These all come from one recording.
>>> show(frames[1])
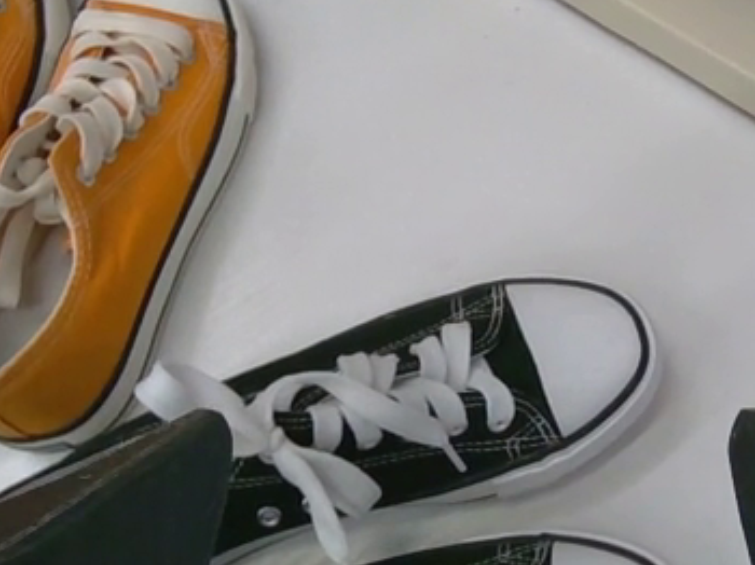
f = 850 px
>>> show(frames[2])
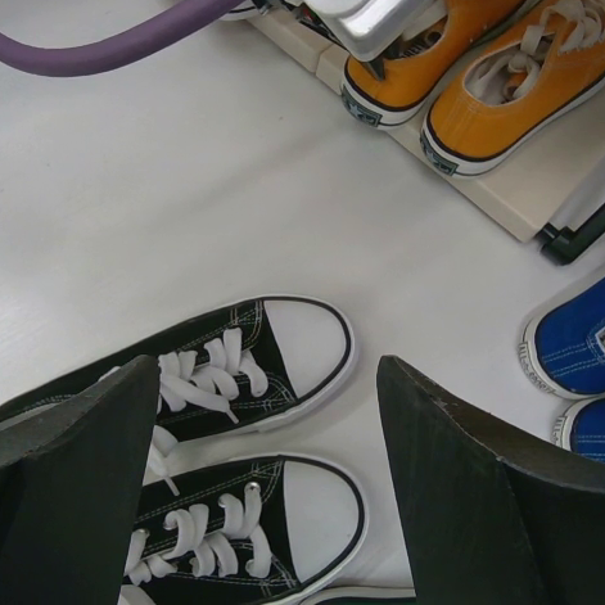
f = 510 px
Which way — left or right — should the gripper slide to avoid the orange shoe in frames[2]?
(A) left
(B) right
(A) left
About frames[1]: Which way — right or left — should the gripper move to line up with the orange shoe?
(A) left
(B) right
(A) left
